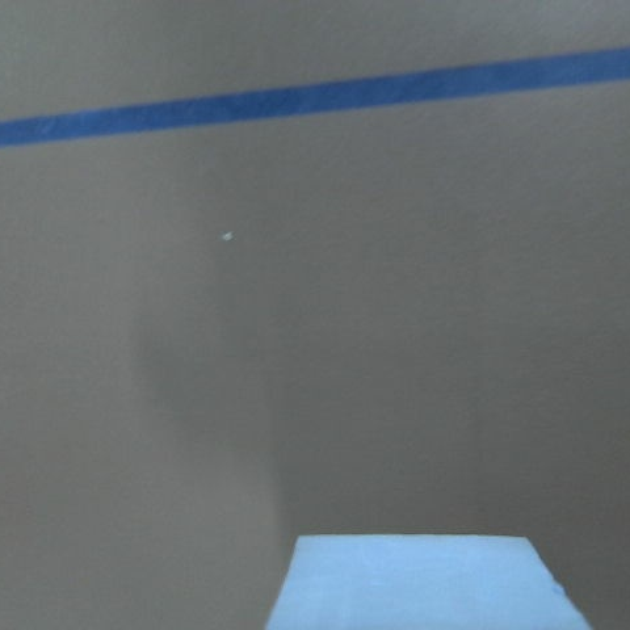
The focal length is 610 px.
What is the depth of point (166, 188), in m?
0.23
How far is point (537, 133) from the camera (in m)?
0.21
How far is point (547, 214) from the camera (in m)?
0.21
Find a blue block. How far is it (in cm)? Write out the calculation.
Location: (349, 583)
Endpoints: (285, 582), (557, 582)
Size in the image = 557 - 285 = 272 px
Real size ~ 5.9 cm
Depth = focal length * real size / size in the image = 610 * 5.9 / 272 = 13.2 cm
